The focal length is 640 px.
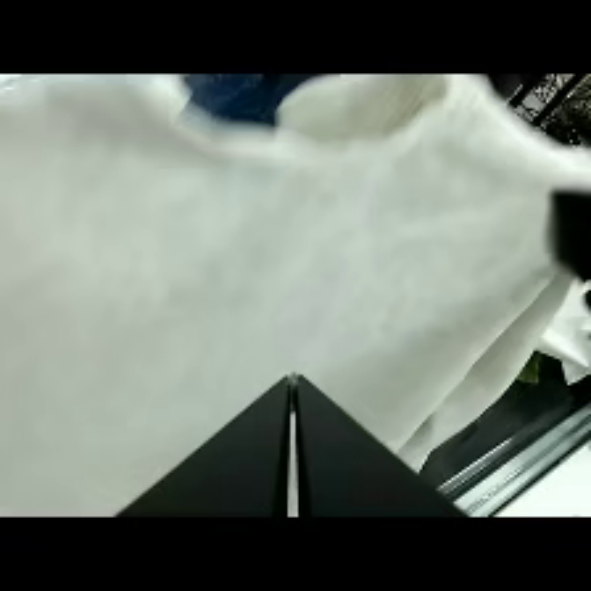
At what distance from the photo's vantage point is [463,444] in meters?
0.826

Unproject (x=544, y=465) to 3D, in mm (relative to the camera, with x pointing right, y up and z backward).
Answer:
(365, -217, -859)

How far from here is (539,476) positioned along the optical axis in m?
0.847

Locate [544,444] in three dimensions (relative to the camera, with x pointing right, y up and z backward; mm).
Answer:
(373, -192, -879)

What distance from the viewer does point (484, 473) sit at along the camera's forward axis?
0.816 meters

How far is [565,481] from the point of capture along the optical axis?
85.1 centimetres

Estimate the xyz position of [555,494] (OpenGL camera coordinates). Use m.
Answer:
(0.367, -0.248, -0.833)

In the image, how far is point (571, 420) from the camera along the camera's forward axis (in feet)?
3.023

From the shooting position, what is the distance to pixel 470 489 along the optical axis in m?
0.796

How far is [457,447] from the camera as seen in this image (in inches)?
32.31

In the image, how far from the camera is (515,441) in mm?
864

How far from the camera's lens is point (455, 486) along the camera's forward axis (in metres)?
0.788
